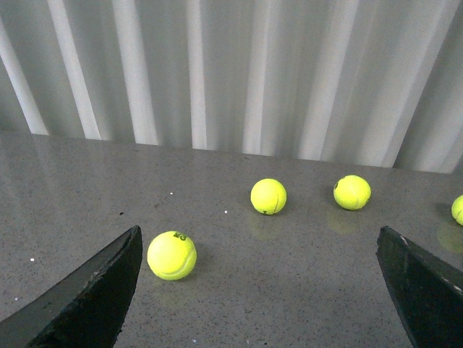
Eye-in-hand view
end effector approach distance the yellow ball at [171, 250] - 20.1cm.
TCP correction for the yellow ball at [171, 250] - Left 8.6cm, down 19.9cm.
